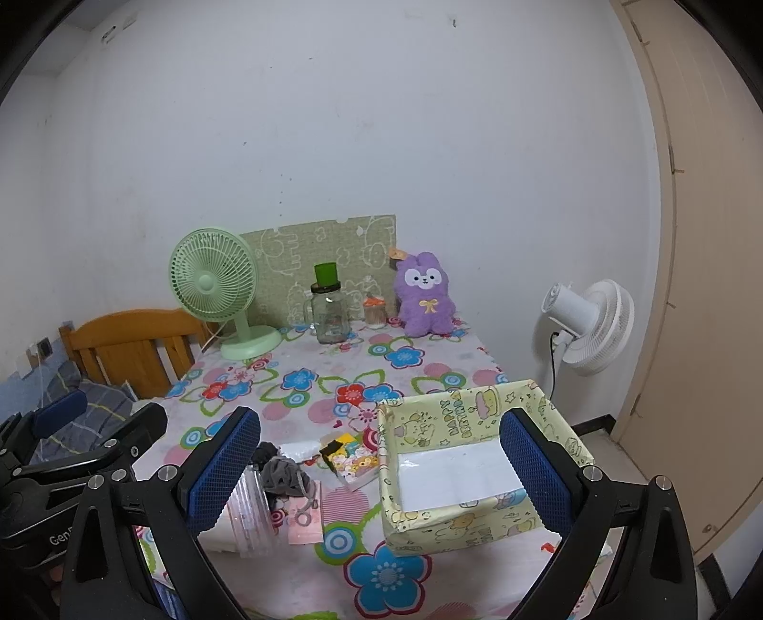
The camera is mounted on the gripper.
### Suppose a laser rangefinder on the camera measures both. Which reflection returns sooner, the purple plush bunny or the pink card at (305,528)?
the pink card

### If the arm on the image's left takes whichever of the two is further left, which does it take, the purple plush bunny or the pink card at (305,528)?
the pink card

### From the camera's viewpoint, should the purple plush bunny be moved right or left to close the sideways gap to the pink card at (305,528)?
left

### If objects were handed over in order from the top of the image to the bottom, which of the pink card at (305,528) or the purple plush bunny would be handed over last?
the pink card

